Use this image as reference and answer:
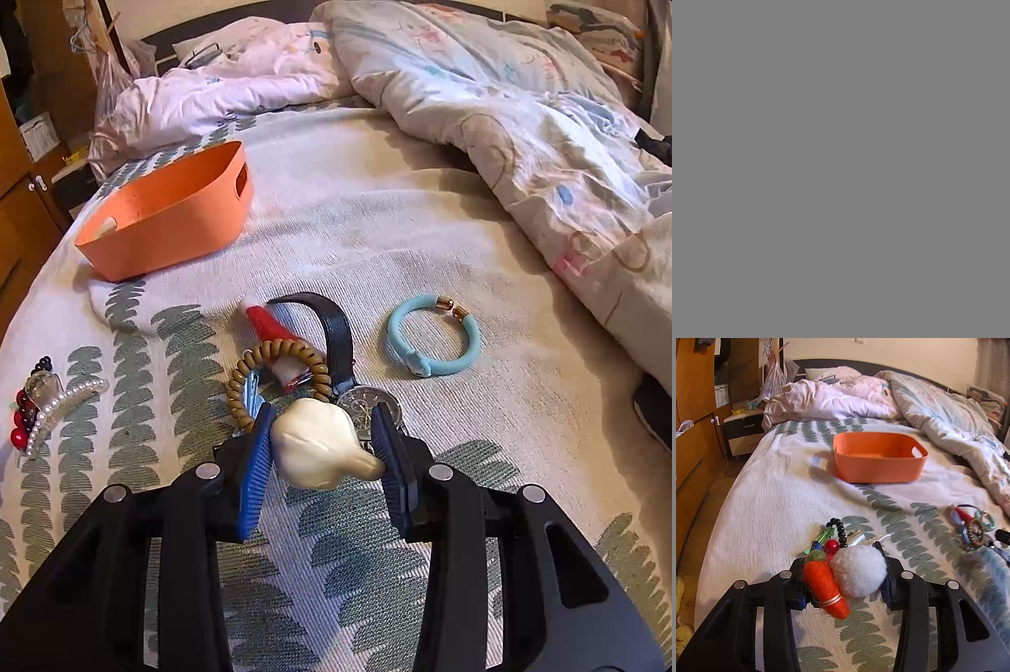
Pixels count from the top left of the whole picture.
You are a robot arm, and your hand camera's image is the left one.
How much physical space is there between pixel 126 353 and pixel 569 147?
469 mm

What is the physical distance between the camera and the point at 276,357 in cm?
17.6

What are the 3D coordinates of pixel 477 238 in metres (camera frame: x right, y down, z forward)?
(0.123, -0.083, 0.249)

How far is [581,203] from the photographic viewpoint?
0.654ft

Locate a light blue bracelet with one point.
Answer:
[435, 338]

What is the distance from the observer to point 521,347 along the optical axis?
0.189 meters

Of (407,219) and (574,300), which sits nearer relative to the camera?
(574,300)

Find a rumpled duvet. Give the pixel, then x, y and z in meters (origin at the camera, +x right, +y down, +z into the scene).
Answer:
(562, 145), at (0.236, -0.194, 0.224)

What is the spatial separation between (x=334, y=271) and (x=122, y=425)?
20.0cm

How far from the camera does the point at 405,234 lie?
263 mm

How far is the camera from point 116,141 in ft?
1.817

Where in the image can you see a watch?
[366, 406]

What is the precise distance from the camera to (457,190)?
0.998 ft

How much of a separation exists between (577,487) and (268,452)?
0.169 m

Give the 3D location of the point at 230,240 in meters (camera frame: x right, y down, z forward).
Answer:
(-0.098, -0.089, 0.280)

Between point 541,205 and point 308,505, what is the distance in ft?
0.919

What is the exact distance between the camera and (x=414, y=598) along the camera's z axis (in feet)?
0.345

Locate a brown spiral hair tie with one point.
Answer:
(278,373)

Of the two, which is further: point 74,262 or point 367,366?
point 74,262

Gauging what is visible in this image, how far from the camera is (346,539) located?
0.125 metres

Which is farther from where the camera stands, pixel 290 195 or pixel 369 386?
pixel 290 195
